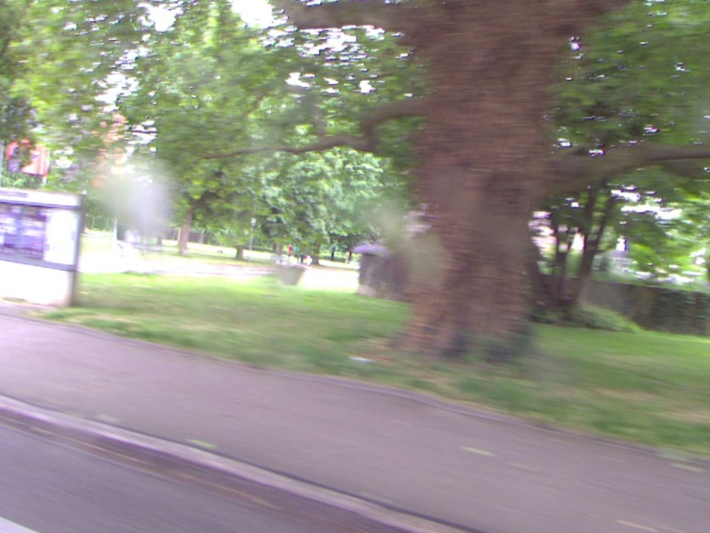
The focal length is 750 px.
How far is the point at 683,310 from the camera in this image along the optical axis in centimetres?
2321

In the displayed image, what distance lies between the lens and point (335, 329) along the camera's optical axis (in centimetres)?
1278

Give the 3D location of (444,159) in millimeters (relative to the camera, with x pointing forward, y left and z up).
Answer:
(8634, -1007, 1176)

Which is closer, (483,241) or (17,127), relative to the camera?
(483,241)

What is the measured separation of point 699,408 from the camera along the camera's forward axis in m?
8.52

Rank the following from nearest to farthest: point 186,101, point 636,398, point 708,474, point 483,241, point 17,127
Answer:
point 708,474 < point 636,398 < point 483,241 < point 186,101 < point 17,127

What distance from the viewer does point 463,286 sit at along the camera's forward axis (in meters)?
9.37

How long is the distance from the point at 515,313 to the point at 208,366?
3.84 m

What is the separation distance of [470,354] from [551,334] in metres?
9.69

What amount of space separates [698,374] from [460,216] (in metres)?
6.56

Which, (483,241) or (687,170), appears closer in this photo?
(483,241)

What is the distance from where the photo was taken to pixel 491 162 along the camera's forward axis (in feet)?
26.5

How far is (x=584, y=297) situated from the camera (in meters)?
22.9

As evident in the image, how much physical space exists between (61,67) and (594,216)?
15244mm

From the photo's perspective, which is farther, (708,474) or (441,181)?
(441,181)

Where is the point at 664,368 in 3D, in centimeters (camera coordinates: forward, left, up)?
(1291, -517, -165)

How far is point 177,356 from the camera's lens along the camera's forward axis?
9.10 m

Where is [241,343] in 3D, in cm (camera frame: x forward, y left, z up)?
(959, 147, -96)

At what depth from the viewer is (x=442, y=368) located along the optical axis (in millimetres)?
8721

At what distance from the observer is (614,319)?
22.3 meters

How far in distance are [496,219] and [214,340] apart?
3865mm

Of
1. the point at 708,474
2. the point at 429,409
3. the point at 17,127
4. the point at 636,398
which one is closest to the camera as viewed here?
the point at 708,474

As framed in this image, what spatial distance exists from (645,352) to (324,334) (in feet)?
25.5
